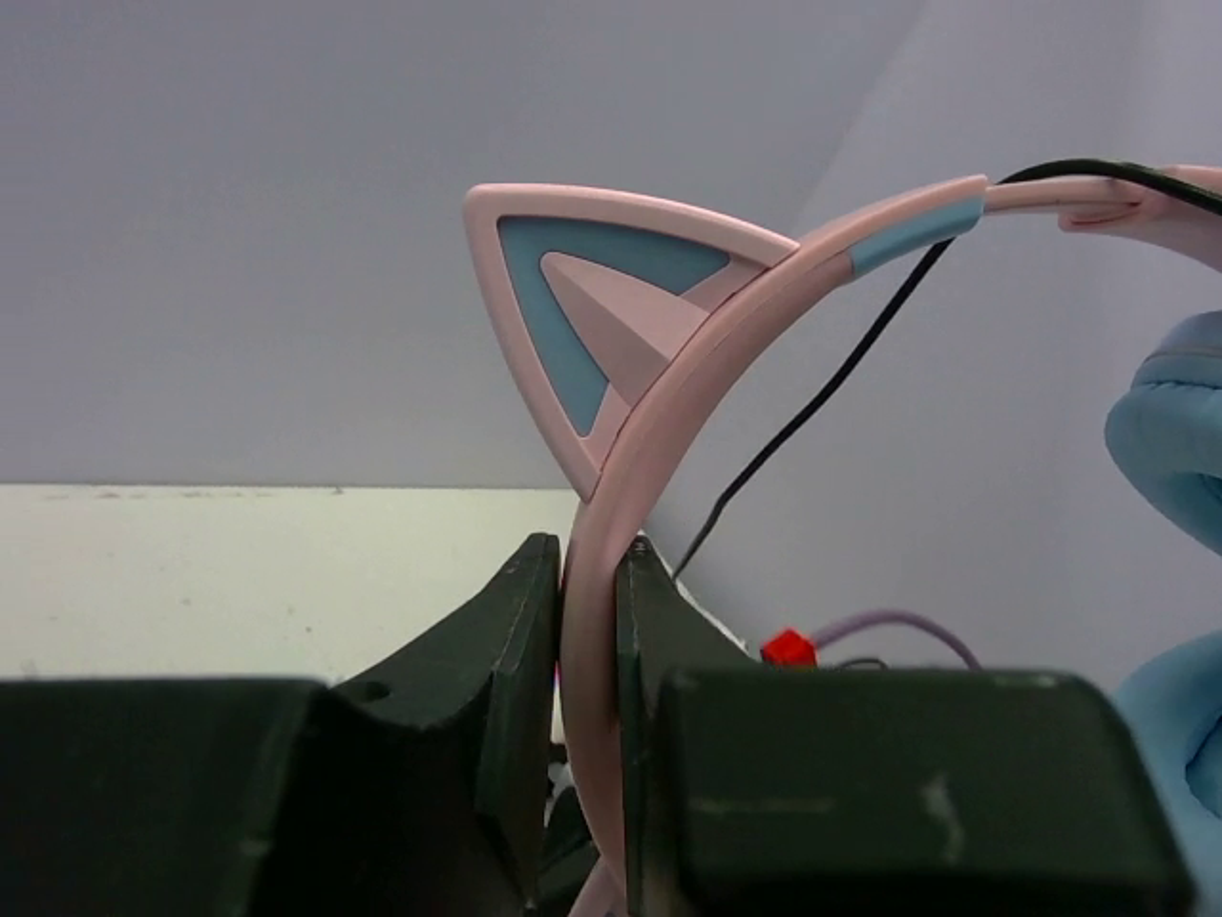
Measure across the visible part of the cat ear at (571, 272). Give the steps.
Actual size ≈ 4.2 cm
Edges: (472, 189), (673, 357)
Size in pixels = √((673 − 472)² + (357 − 189)²) = 262 px
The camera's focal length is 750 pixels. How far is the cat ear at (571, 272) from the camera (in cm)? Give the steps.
Depth = focal length × actual size / size in pixels = 750 × 4.2 / 262 = 12.0 cm
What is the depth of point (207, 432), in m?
0.75
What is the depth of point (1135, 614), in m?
0.70
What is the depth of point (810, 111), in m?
0.90
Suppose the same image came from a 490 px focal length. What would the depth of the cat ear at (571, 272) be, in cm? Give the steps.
Depth = focal length × actual size / size in pixels = 490 × 4.2 / 262 = 7.9 cm
